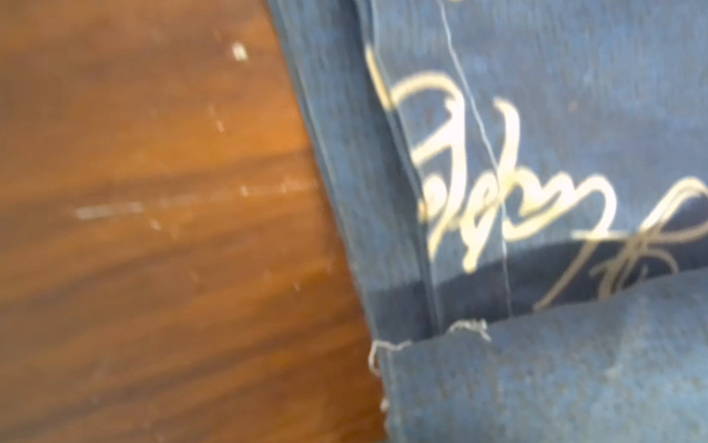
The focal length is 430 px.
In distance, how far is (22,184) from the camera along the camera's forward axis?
89 mm

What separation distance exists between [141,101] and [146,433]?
0.193 feet

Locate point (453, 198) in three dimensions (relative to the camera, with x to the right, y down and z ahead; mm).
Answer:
(22, -5, 90)

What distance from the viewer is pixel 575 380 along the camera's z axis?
81 millimetres

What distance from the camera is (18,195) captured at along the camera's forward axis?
0.291 feet

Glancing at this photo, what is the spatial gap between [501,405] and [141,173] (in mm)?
80

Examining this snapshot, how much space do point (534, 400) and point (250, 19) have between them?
0.293 feet

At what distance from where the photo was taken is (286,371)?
94mm

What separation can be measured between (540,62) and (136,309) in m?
0.094

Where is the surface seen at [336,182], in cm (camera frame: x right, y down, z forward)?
(-0.2, -0.7, 9.1)

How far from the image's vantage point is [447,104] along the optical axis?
0.088m

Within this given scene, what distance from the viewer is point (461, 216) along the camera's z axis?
9.1cm

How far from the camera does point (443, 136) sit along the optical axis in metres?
0.088

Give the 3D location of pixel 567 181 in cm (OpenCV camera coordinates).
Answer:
(5.0, -0.9, 9.1)

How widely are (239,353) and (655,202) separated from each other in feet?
0.329

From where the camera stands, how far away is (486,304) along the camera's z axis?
0.094 m

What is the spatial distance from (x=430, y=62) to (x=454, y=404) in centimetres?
6.5

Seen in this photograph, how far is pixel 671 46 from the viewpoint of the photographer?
90 mm
